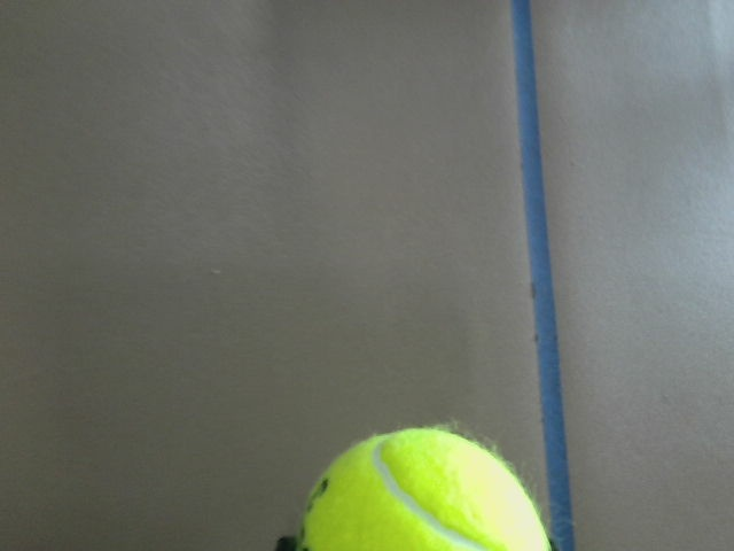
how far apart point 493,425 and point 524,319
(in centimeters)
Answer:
4.7 cm
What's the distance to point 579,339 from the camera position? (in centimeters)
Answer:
23.4 cm
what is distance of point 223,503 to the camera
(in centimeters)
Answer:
18.7 cm
